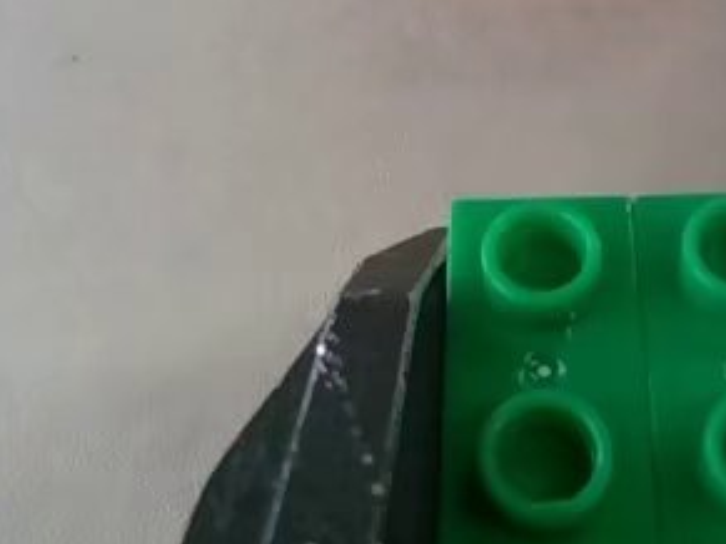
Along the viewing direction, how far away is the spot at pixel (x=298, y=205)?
It's about 12.1 cm away.

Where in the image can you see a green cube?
(x=634, y=390)

